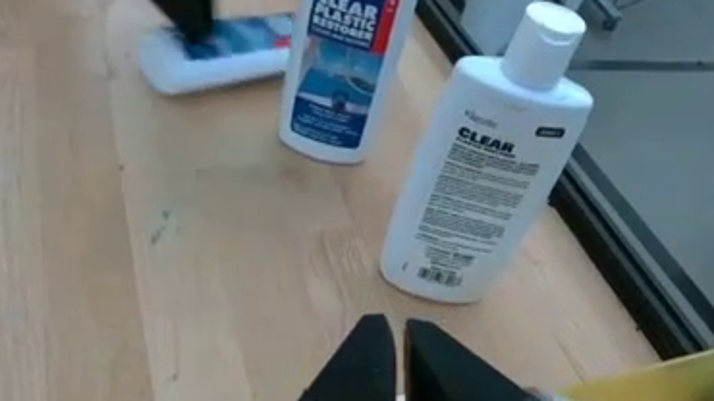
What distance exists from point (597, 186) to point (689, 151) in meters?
0.52

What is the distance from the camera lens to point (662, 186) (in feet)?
6.79

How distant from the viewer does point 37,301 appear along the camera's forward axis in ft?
1.05

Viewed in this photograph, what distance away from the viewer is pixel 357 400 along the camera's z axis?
71 millimetres

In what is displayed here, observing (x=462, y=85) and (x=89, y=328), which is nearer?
(x=462, y=85)

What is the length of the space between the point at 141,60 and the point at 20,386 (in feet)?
0.90

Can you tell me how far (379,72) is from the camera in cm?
40.2

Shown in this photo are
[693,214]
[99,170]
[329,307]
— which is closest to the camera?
[329,307]

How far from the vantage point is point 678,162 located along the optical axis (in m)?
2.18

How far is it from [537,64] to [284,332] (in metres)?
0.19

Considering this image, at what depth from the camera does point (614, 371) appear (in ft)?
1.23

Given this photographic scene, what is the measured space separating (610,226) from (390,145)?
0.17 metres

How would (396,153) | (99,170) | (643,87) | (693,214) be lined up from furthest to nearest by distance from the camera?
(643,87), (693,214), (396,153), (99,170)

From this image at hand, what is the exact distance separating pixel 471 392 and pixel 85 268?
314 millimetres

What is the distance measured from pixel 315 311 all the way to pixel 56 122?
22.2cm

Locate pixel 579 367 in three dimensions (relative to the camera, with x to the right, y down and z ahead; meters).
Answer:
(0.133, 0.100, 0.370)

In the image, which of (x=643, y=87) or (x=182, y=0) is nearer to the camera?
(x=182, y=0)

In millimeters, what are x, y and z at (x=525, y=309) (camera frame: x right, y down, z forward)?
(106, 69, 393)

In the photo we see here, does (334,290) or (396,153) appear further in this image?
(396,153)

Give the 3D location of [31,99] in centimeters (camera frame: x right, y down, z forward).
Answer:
(-22.6, -7.0, 43.0)

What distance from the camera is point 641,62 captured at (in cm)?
262.3

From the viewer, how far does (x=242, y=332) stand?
33.5cm

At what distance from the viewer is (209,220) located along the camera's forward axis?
38.7 cm
